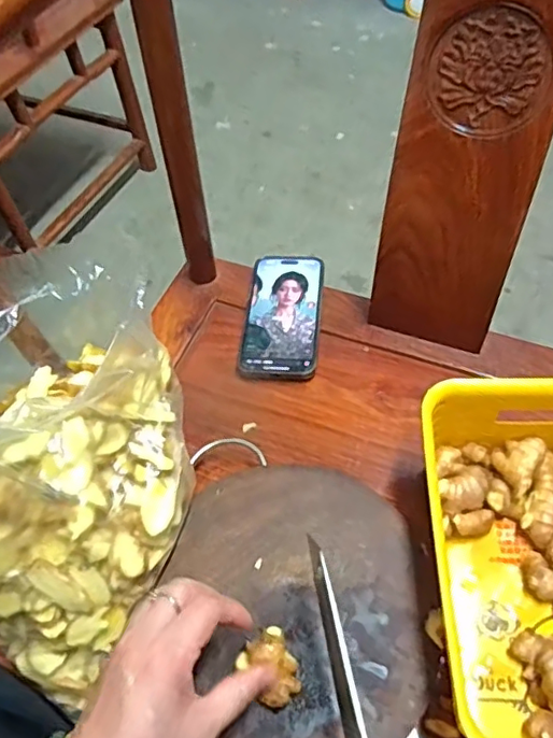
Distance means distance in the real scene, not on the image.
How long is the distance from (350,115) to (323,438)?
1.13 m

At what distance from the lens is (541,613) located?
0.48 m

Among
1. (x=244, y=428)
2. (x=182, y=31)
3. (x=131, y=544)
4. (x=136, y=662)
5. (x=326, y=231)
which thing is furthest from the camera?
(x=182, y=31)

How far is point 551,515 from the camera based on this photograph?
49.8 cm

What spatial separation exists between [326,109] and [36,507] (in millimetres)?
1324

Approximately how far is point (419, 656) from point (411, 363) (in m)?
0.28

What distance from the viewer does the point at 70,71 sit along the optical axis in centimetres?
109.6

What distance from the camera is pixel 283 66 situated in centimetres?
159.5

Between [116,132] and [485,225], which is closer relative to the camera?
[485,225]

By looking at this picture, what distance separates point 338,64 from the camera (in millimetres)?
1586

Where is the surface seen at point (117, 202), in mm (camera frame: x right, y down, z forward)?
(-349, -366, 1342)

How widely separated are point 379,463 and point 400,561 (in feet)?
0.35

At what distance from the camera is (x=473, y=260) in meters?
0.55

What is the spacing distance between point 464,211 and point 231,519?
32.6 cm

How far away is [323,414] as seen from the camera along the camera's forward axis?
0.59 metres

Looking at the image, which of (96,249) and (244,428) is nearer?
(96,249)

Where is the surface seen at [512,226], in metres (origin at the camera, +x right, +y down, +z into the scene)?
(0.201, -0.122, 0.518)

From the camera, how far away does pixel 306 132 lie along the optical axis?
1471mm

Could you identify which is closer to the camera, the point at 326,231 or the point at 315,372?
the point at 315,372

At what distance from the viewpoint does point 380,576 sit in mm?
469

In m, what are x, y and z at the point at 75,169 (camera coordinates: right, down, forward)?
(-0.470, -0.468, 1.427)

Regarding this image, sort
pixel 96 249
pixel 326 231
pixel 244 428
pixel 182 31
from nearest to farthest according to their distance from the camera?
pixel 96 249
pixel 244 428
pixel 326 231
pixel 182 31

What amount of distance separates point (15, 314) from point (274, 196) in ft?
3.14
